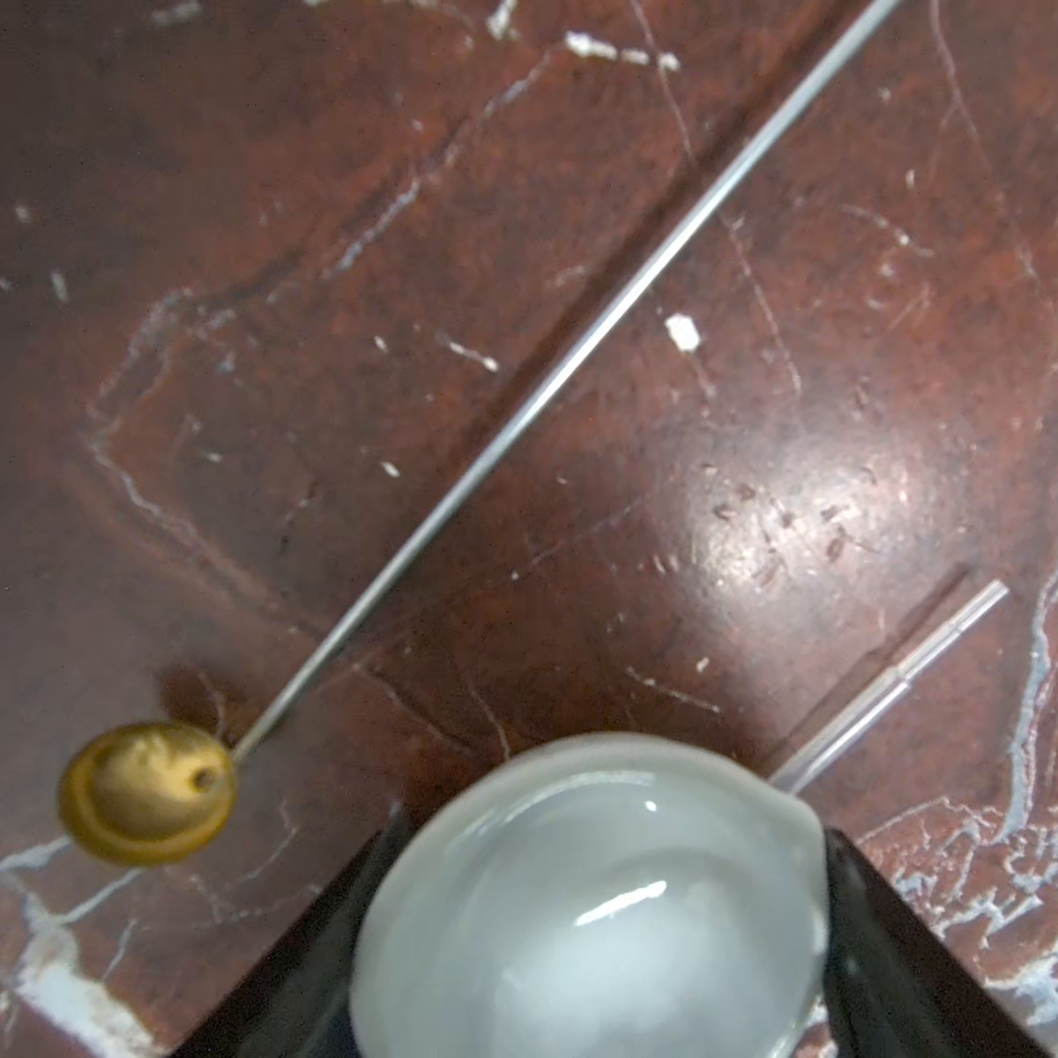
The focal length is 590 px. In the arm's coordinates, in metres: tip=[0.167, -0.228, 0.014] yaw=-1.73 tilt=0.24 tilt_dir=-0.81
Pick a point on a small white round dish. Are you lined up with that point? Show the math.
Small white round dish: at (590, 906)
Spot straight below the gripper: (602, 870)
Gap right in the image ≈ -0.005 m
Gap up in the image ≈ 0.009 m (measured in the arm's xy plane; from this camera angle, the point appears below the landing spot)
Image right, in the arm's axes = (cos(yaw), sin(yaw)) = (cos(-1.73), sin(-1.73)) = (-0.159, -0.987)
Image up, in the arm's axes = (-sin(yaw), cos(yaw)) = (0.987, -0.159)
Move = gap right · image right + gap up · image up = -0.005 · (-0.159, -0.987) + 0.009 · (0.987, -0.159) = (0.010, 0.004) m
Goal = tip + move = (0.167, -0.228) + (0.010, 0.004) = (0.177, -0.224) m
Length of the move = √(0.010² + 0.004²) = 0.011 m
Lined up (within 0.02 m)? 0.011 < 0.02, so yes
